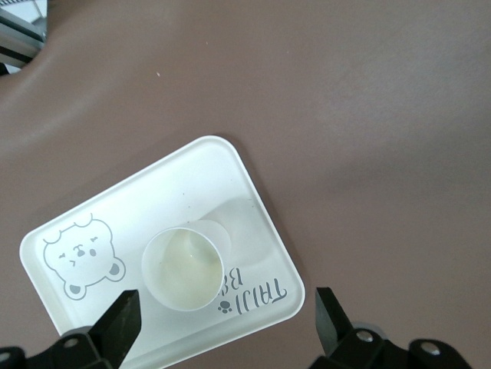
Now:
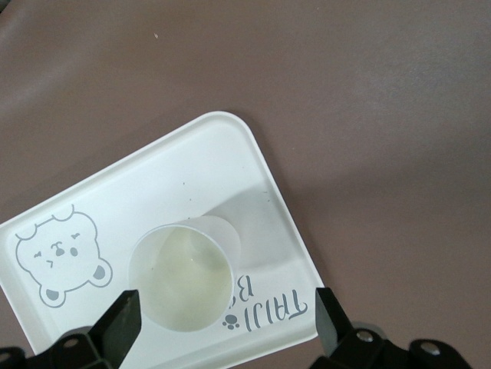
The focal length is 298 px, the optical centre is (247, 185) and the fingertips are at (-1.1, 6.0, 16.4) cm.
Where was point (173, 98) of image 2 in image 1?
[173, 124]
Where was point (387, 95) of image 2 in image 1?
[344, 120]
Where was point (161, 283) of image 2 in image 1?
[167, 274]
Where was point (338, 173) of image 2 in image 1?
[308, 182]
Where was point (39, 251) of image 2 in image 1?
[63, 253]
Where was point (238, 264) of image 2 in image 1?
[228, 258]
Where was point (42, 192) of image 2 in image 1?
[65, 204]
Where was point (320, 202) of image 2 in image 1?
[294, 206]
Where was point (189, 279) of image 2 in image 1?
[189, 271]
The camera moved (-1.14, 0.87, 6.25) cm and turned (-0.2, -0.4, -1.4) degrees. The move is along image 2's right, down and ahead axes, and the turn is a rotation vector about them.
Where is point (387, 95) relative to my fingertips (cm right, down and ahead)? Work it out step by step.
Match in image 1: (344, 120)
Lens distortion: small
Corrected for the turn = (344, 120) rotated by (0.2, 0.4, 1.4) degrees = (348, 121)
Disparity in x = 348 − 387 = -39 px
Pixels from centre = 348 − 247 = 101 px
Depth = (focal length × move right − pixels from centre × move ahead) ÷ disparity = (298 × (-1.14) − 101 × 6.25) ÷ (-39) = (-339.72 − 631.25) ÷ (-39) = -970.97 ÷ (-39) = 24.9 cm
Right of the camera = (x − centre x) × depth ÷ focal length = (387 − 247) × 24.9 ÷ 298 = 11.7 cm
Down from the camera = (y − centre y) × depth ÷ focal length = (95 − 185) × 24.9 ÷ 298 = -7.5 cm
Offset = (right, down, depth) − fingertips = (11.7, -7.5, 24.9) − (-1.1, 6.0, 16.4) = (12.8, -13.5, 8.5) cm
Between the fingers? no
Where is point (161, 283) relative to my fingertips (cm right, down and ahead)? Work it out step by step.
Match in image 1: (167, 274)
Lens distortion: small
Corrected for the turn = (167, 274) rotated by (0.2, 0.4, 1.4) degrees = (167, 271)
Disparity in y = 271 − 283 = -12 px
Pixels from centre = 271 − 185 = 86 px
Depth = (focal length × move down − pixels from centre × move ahead) ÷ disparity = (298 × 0.87 − 86 × 6.25) ÷ (-12) = (259.26 − 537.5) ÷ (-12) = -278.24 ÷ (-12) = 23.2 cm
Right of the camera = (x − centre x) × depth ÷ focal length = (161 − 247) × 23.2 ÷ 298 = -6.7 cm
Down from the camera = (y − centre y) × depth ÷ focal length = (283 − 185) × 23.2 ÷ 298 = 7.6 cm
Offset = (right, down, depth) − fingertips = (-6.7, 7.6, 23.2) − (-1.1, 6.0, 16.4) = (-5.6, 1.6, 6.8) cm
Between the fingers? no
